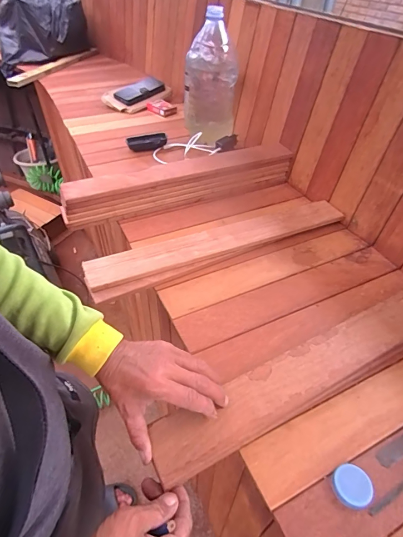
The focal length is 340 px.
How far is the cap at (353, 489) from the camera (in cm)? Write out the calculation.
Edge pixels: (352, 463), (352, 509)
Real size ≈ 4.8 cm
Size in the image = 509 - 463 = 46 px
Distance = focal length × real size / size in the image = 340 × 4.8 / 46 = 35.5 cm
